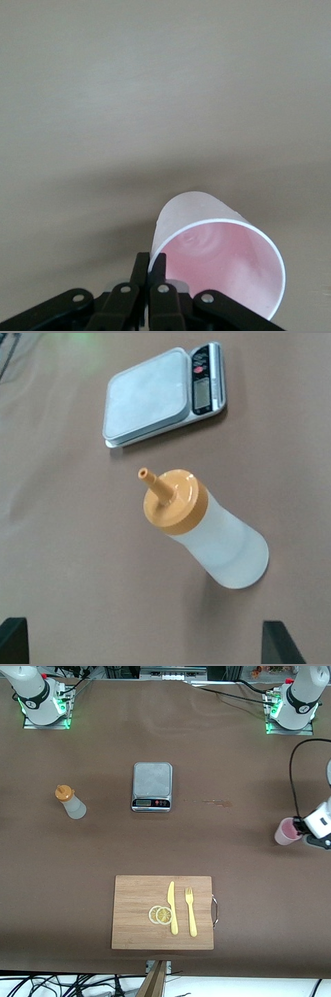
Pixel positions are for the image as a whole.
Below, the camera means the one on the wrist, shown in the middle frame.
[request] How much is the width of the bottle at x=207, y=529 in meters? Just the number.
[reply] 0.048
